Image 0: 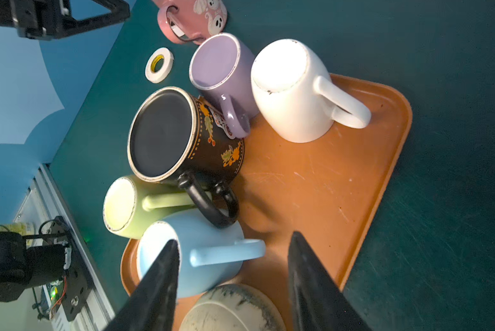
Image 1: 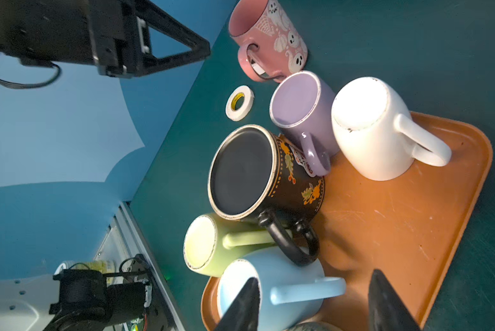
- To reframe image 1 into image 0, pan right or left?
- Right.
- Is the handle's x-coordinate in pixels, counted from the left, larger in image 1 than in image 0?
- Yes.
